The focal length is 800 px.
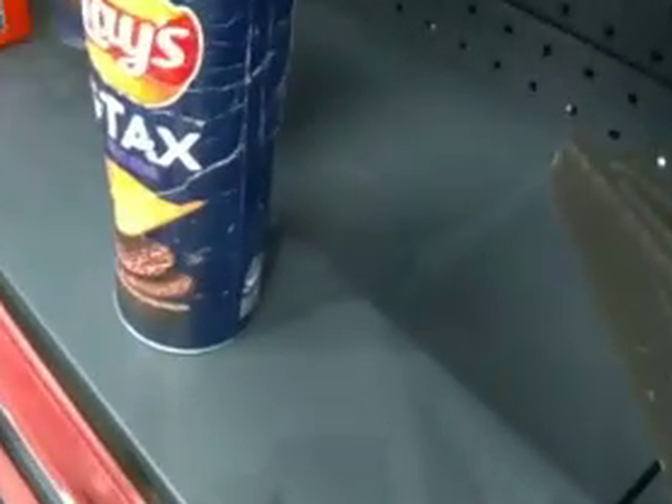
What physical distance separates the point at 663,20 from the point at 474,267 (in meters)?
0.138

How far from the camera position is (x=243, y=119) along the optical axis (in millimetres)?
241

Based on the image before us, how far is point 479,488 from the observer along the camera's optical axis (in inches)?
13.11

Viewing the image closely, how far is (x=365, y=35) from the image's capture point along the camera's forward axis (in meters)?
0.505

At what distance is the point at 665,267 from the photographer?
0.100 metres

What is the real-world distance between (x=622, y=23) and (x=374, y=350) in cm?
19.1

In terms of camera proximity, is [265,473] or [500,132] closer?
[265,473]

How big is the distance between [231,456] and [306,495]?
3.2 cm

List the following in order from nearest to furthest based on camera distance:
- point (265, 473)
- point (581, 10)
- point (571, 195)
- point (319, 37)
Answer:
point (571, 195)
point (265, 473)
point (581, 10)
point (319, 37)

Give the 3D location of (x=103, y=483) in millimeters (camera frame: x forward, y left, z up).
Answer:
(318, 91, -91)

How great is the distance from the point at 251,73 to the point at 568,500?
0.212 metres

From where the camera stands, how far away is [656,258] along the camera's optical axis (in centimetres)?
10.1

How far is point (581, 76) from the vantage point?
424 millimetres

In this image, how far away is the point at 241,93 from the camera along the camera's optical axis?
0.231 meters

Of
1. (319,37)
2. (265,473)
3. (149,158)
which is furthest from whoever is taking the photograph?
(319,37)

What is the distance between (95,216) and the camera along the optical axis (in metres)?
0.388

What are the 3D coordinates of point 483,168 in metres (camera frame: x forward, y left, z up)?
(0.438, -0.077, 0.046)

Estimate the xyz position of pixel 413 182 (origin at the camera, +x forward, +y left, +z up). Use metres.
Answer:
(0.427, -0.040, 0.037)

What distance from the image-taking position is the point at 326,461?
12.93 inches

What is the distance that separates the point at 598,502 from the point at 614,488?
0.40 inches

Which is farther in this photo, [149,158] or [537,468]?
[537,468]

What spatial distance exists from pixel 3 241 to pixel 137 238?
0.125 metres
